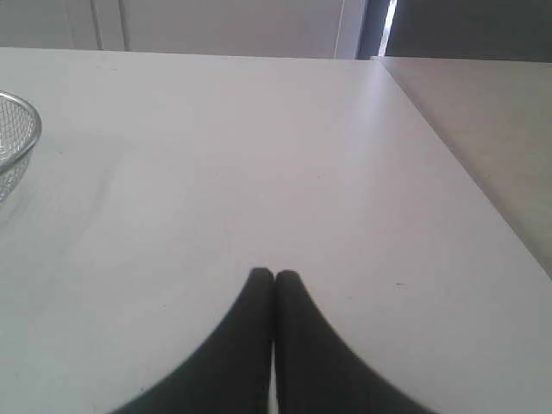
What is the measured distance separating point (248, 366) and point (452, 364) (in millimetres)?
239

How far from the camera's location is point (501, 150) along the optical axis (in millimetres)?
498

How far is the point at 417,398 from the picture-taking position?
0.812 ft

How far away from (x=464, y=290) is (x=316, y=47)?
2.322ft

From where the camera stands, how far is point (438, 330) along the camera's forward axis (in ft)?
0.93

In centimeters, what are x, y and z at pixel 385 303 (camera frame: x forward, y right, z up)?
(30.1, 7.8, -8.1)

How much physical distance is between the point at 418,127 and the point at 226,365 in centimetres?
48.5

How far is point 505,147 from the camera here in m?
0.50

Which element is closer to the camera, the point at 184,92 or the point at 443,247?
the point at 443,247

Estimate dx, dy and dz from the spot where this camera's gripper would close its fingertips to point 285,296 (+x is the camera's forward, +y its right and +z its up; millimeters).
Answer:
(-24, 3, 8)

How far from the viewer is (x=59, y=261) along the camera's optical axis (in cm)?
32.2

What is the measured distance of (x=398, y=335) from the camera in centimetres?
28.0

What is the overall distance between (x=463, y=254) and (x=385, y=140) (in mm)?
180

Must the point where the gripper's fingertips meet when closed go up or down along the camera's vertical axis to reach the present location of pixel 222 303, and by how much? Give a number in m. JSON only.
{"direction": "down", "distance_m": 0.048}

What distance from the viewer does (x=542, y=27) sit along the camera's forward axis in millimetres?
941

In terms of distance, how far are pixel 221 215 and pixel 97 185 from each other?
0.12 meters

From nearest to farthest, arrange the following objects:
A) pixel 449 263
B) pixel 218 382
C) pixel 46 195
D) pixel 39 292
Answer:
pixel 218 382, pixel 39 292, pixel 449 263, pixel 46 195

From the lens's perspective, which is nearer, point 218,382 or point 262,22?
point 218,382

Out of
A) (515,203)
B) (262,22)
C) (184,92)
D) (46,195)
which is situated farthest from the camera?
(262,22)

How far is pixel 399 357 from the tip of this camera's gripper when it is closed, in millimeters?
182

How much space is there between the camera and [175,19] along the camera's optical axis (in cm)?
86.9

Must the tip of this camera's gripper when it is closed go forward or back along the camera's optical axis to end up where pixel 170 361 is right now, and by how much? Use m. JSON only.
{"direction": "forward", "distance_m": 0.141}

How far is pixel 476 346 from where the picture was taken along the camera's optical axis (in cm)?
27.5

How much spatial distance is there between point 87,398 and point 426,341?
0.680ft

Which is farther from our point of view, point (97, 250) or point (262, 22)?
point (262, 22)

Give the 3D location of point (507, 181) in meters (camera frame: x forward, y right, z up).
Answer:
(0.446, 0.241, 0.007)

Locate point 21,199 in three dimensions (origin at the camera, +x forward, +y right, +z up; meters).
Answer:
(0.376, -0.222, -0.010)
